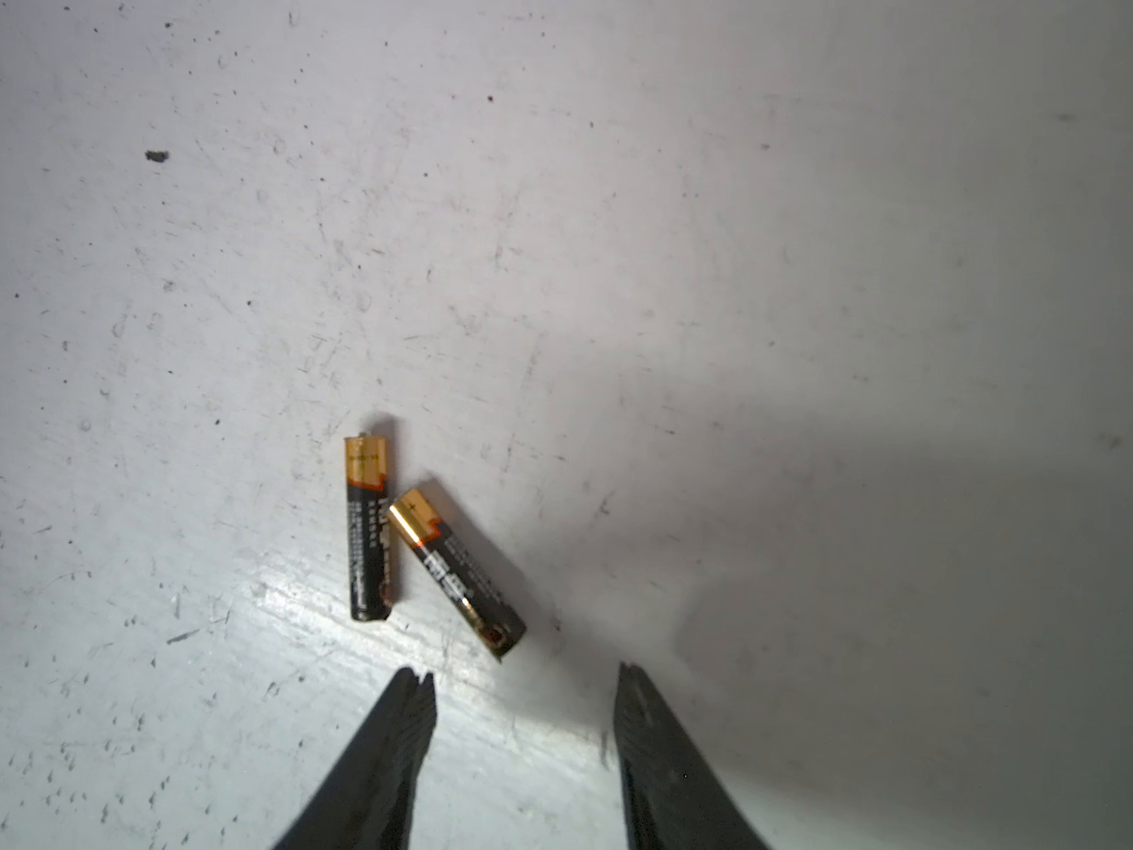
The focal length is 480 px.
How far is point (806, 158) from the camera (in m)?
0.11
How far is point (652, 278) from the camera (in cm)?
11.4
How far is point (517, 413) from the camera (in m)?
0.12
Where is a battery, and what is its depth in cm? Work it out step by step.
Pixel: (430, 535)
Opposite edges: (399, 498), (513, 645)
Size in the image = √((513 - 399)² + (645 - 498)²) = 186 px
Actual size ≈ 4.3 cm
Distance = focal length · actual size / size in the image = 480 · 4.3 / 186 = 11.1 cm
